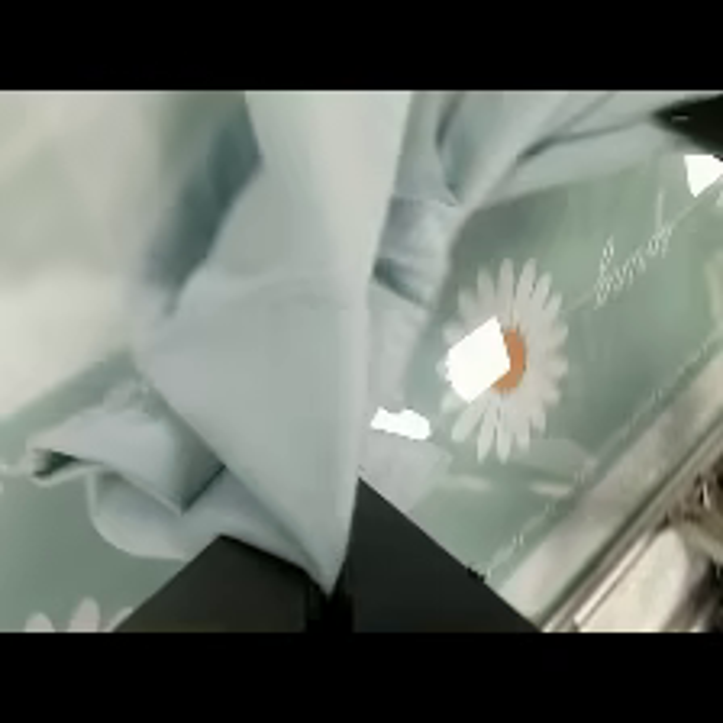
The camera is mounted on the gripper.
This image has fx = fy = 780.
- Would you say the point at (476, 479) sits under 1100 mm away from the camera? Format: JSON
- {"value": true}
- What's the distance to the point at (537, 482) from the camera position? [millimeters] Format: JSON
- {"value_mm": 515}
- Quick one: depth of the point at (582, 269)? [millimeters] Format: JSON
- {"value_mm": 510}
